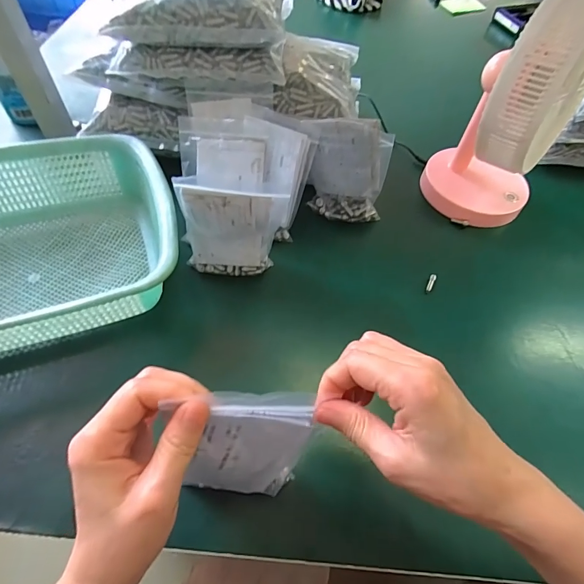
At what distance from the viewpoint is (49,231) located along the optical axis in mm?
431

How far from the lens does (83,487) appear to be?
18.6 cm

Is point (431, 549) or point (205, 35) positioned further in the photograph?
point (205, 35)

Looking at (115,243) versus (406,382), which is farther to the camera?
(115,243)

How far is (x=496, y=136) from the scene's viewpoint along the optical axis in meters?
0.385

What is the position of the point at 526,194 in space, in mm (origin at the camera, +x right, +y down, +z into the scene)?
(307, -127, 497)

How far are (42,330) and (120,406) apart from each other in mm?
186

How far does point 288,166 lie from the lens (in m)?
0.402

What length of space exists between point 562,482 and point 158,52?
0.572m

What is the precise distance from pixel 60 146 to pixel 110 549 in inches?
15.84

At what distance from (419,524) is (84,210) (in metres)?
0.467

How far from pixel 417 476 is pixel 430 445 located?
0.054 ft

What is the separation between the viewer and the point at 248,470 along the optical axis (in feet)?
0.842

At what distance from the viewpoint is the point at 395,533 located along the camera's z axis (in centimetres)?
29.1

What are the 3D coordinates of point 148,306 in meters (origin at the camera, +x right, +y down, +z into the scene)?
(-0.138, 0.014, 0.364)

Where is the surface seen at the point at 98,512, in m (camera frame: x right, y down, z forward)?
(-0.093, 0.106, 0.183)

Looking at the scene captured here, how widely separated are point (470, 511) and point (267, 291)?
1.066 ft

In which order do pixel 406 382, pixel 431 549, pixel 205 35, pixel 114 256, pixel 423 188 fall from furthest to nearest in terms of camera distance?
pixel 423 188, pixel 114 256, pixel 205 35, pixel 431 549, pixel 406 382

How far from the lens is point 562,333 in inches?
15.77

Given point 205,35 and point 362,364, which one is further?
point 205,35

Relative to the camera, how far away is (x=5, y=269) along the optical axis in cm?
40.1

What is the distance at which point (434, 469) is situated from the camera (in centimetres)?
18.2

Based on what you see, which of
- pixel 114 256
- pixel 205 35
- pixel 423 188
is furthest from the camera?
pixel 423 188
